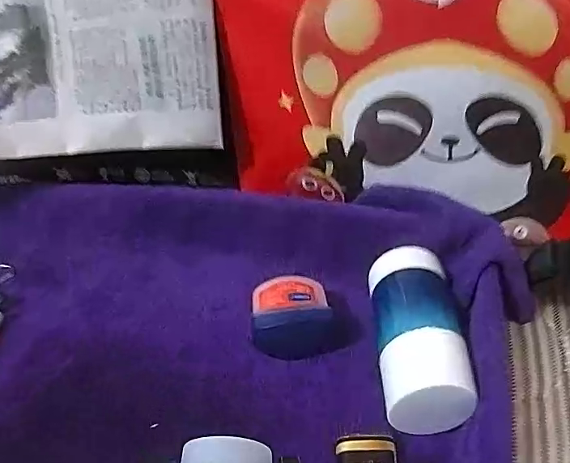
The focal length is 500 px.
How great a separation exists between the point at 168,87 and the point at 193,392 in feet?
0.503

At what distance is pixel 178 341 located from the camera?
22.2 centimetres

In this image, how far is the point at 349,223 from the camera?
24.4cm

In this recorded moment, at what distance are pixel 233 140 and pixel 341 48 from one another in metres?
0.082

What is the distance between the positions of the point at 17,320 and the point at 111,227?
0.075 metres

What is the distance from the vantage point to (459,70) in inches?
8.46

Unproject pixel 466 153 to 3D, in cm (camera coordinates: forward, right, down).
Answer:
(23.7, 9.0, -4.2)

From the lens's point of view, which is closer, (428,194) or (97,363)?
(97,363)

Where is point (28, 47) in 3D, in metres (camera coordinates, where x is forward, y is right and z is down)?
(0.245, -0.139, -0.113)

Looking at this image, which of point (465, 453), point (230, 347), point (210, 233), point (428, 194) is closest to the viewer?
point (465, 453)

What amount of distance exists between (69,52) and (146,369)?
0.176 meters

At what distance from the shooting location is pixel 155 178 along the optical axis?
1.007 feet

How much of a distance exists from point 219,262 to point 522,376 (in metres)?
0.163

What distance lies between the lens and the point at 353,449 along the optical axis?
16.9 centimetres

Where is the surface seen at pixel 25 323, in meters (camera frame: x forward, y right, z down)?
(0.236, -0.137, 0.044)

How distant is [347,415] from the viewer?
19.0cm

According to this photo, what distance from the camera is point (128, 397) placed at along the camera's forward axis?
19.8cm

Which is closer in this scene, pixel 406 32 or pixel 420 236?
pixel 406 32

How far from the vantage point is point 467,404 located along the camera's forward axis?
0.167m

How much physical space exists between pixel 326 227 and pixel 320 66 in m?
0.080

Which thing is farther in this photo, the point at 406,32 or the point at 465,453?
the point at 406,32

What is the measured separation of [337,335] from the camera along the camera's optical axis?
0.222 m

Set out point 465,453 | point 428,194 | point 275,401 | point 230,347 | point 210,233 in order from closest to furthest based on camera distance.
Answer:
1. point 465,453
2. point 275,401
3. point 230,347
4. point 428,194
5. point 210,233
